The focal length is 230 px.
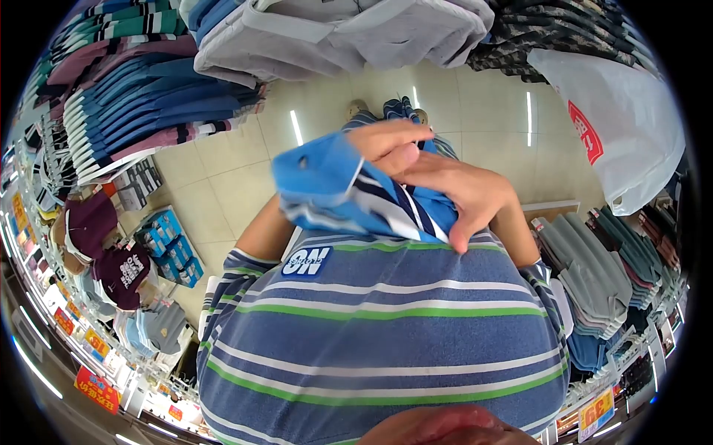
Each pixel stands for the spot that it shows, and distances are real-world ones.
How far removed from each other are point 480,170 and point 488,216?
0.064m

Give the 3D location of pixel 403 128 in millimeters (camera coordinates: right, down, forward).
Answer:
(65, -116, 243)

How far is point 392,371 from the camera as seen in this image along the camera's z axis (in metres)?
0.139

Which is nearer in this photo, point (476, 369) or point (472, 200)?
point (476, 369)

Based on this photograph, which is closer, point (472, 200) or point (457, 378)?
point (457, 378)

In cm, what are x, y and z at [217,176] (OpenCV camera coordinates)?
(-98.9, -39.6, 150.9)

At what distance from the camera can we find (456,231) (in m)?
0.203

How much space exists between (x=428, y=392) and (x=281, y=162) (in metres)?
0.238

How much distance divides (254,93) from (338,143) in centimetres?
85.2

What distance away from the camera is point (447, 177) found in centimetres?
23.2

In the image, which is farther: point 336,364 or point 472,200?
point 472,200

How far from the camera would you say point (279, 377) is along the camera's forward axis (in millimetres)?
146

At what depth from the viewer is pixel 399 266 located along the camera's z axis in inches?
7.69

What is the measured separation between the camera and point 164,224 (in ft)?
5.538

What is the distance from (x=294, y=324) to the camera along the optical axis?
17.2 centimetres

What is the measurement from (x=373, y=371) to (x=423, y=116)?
1294 millimetres

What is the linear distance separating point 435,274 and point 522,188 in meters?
1.553

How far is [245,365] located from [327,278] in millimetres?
111

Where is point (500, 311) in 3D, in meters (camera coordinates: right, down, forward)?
(0.131, 0.072, 0.154)

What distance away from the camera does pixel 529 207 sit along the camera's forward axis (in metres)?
1.248

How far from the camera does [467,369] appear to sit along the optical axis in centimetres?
13.3
